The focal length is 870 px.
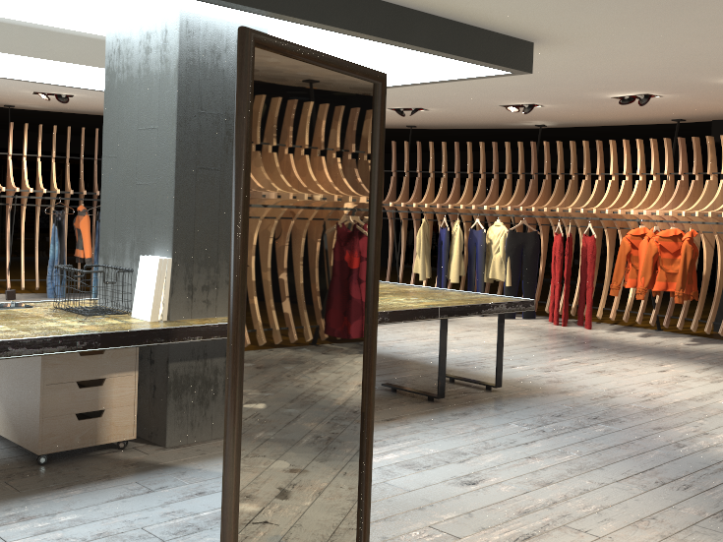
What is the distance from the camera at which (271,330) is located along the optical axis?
2.48 meters

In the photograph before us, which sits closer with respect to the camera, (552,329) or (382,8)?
(382,8)

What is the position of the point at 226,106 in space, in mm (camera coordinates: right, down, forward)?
(-813, -992, 5243)

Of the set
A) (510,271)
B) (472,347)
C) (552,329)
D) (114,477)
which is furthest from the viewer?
(510,271)

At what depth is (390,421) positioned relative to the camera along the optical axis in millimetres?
5958

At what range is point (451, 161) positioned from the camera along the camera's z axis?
20740 millimetres

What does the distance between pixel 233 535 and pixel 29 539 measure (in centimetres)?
176

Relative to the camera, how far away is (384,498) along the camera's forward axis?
172 inches

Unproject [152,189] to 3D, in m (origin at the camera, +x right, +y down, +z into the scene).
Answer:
(-1.24, -0.49, 5.21)

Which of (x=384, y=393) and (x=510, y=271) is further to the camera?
(x=510, y=271)

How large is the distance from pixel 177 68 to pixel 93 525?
253 cm

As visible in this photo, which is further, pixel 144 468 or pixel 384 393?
pixel 384 393

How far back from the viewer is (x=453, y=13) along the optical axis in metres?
5.81

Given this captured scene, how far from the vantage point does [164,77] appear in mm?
5100

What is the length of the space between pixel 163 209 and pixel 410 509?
224 centimetres

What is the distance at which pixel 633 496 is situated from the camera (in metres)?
4.53

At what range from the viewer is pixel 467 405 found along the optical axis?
21.4 ft

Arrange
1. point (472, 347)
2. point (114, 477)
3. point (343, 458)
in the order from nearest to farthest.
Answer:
point (343, 458) < point (114, 477) < point (472, 347)

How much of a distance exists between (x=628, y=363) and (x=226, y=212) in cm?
500

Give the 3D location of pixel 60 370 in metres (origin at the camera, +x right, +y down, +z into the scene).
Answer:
(-1.61, 0.53, 4.74)

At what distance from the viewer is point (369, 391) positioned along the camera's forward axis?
9.79 ft

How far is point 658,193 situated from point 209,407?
26.5 ft

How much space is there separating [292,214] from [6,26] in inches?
206
